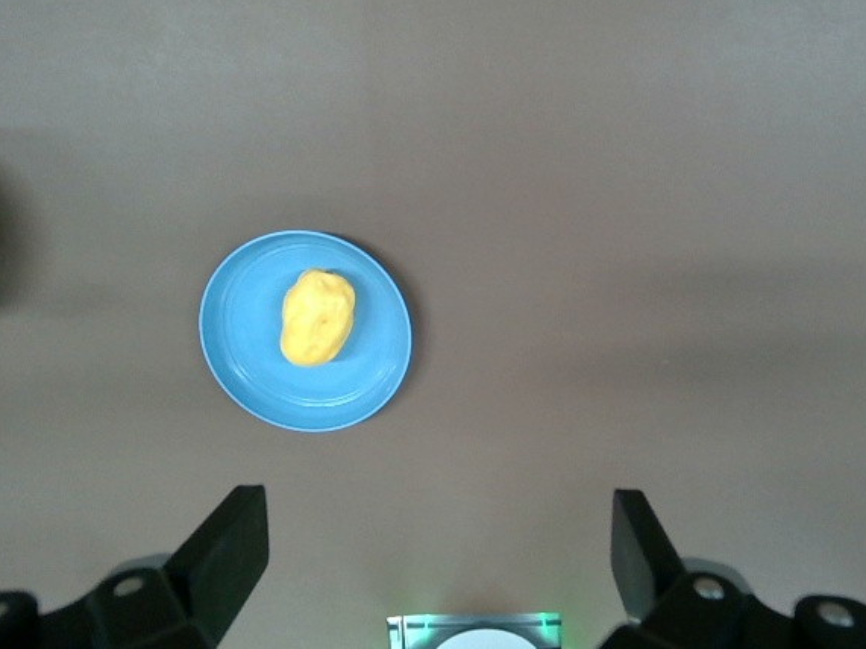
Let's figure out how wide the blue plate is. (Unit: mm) 200
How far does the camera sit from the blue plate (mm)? 577
